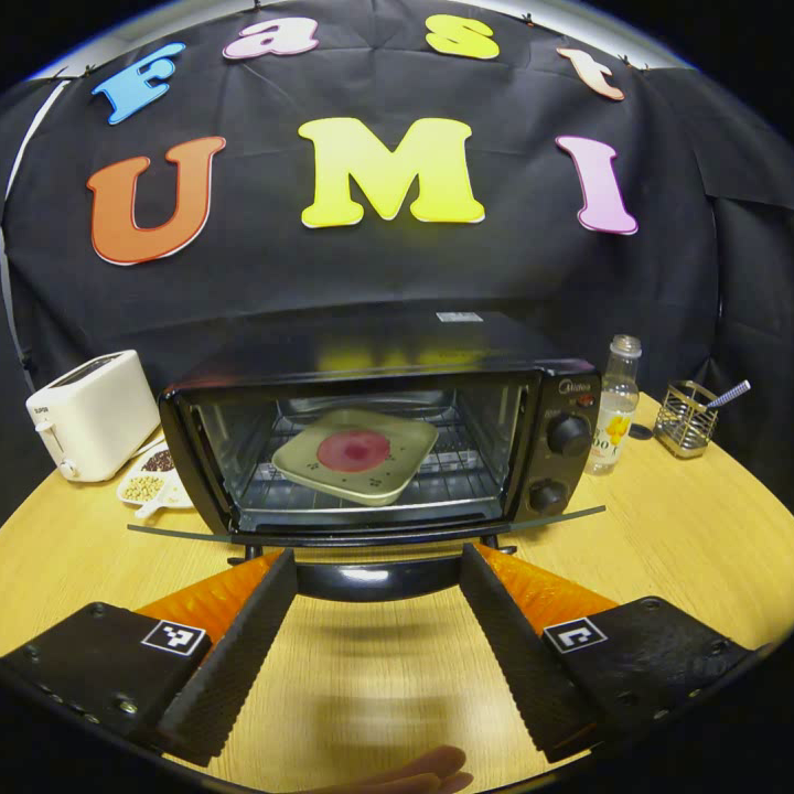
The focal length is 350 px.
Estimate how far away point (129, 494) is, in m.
0.36
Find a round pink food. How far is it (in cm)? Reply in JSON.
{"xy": [353, 450], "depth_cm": 37.3}
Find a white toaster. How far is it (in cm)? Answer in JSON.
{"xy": [93, 409], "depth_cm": 38.1}
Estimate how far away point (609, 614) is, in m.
0.07
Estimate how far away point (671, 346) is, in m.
0.63
